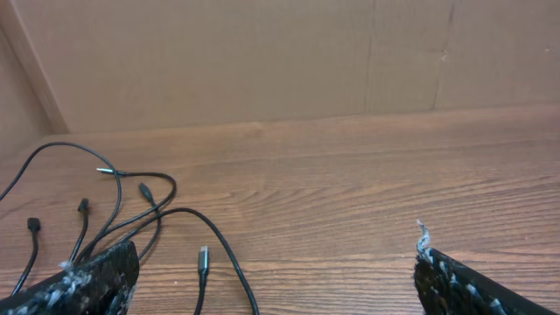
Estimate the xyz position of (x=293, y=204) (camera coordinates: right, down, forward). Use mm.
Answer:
(17, 60, 377)

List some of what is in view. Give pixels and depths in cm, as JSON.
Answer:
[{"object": "brown cardboard wall", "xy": [262, 52], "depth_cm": 55.6}]

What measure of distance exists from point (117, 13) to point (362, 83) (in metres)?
0.490

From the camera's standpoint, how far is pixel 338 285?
10.61 inches

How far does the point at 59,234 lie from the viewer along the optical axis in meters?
0.357

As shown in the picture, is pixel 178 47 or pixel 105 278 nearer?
pixel 105 278

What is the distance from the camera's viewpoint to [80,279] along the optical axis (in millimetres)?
68

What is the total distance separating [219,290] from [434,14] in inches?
22.78

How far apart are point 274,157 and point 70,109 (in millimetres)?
483

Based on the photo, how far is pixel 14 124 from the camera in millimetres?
585

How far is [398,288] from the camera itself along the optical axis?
0.860ft

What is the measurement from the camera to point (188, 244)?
32.9 cm

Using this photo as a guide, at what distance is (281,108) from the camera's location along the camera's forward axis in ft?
2.002

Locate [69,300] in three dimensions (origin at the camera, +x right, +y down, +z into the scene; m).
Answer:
(-0.049, 0.033, 0.065)

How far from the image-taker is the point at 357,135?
0.535m

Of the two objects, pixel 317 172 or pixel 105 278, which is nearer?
pixel 105 278

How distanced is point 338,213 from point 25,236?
0.399 meters

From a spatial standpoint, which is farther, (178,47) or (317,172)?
(178,47)
